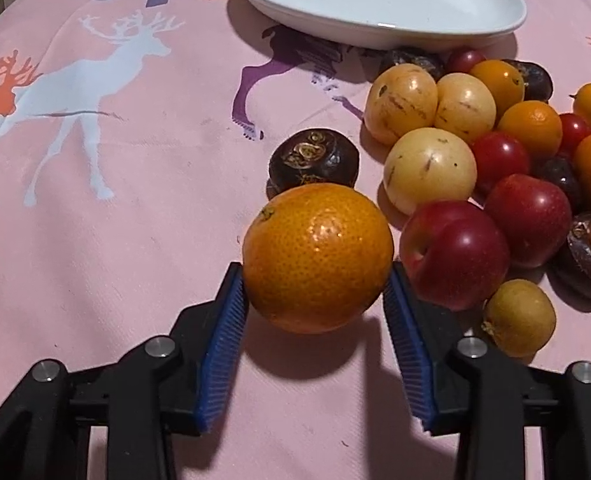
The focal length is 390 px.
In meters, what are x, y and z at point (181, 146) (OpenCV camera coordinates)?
(-0.061, -0.048, 0.196)

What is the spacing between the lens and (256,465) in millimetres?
111

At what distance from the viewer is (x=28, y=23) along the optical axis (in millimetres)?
298

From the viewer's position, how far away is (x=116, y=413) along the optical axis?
6.2 cm

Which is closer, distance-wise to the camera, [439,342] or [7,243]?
[439,342]

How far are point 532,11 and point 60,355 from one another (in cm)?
48.4

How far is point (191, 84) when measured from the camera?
22.8cm

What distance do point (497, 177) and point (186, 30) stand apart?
0.256m

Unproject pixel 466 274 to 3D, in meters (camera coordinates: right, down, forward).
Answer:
(0.055, 0.013, 0.119)

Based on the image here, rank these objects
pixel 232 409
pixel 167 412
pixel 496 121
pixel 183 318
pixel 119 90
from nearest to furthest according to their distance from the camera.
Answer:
1. pixel 167 412
2. pixel 183 318
3. pixel 232 409
4. pixel 496 121
5. pixel 119 90

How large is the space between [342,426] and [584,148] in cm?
16.6

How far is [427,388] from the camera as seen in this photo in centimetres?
7.4

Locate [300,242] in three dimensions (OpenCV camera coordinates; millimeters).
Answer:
(1, 1, 101)

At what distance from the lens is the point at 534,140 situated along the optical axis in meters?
0.163

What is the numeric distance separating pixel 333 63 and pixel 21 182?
21.0 cm

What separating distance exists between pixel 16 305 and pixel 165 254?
0.075 m

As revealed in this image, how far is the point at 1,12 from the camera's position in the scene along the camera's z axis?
98.8 cm

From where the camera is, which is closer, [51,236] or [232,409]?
[232,409]

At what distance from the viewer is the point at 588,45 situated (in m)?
0.266

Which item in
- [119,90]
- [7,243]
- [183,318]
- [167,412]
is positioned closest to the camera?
[167,412]

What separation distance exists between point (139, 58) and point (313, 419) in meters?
0.260

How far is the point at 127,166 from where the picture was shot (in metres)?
0.185

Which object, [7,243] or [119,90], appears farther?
[119,90]
